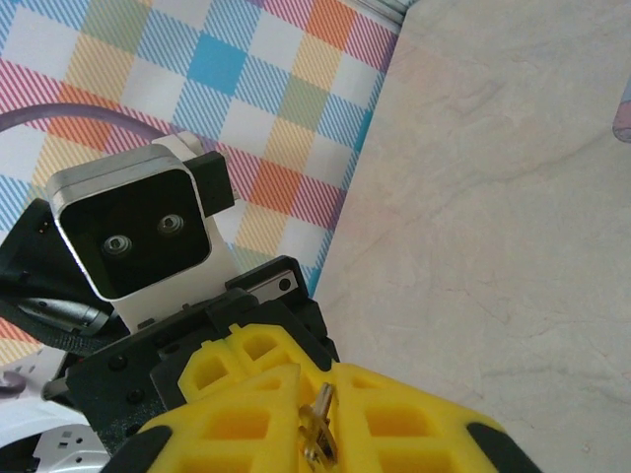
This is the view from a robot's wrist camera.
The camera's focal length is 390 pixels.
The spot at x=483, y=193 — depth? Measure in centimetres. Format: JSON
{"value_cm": 40.7}

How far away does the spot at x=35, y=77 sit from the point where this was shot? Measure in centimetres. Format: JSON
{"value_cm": 61.8}

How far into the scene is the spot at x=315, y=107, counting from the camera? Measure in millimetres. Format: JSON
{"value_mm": 773}

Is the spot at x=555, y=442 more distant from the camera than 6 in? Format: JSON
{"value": true}

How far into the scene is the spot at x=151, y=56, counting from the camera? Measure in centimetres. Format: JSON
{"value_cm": 66.8}

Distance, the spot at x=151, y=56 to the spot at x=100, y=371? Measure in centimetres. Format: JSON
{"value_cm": 67.7}

